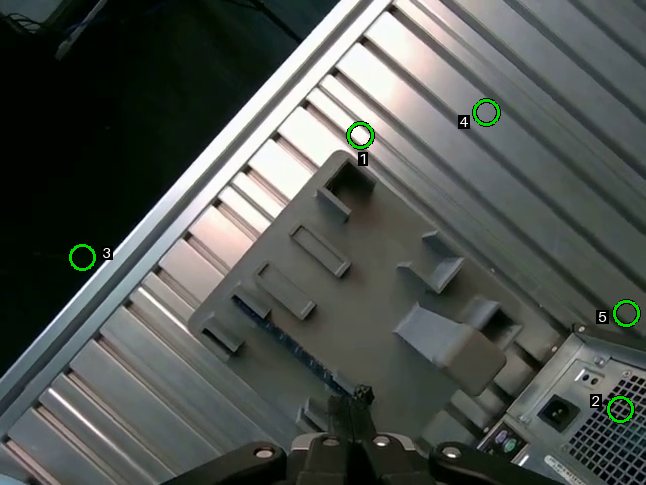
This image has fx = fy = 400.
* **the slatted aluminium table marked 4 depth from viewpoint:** 361mm
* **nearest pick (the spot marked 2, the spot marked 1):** The spot marked 2
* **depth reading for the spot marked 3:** 1129mm
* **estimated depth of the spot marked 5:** 357mm
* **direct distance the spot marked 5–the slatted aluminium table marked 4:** 221mm
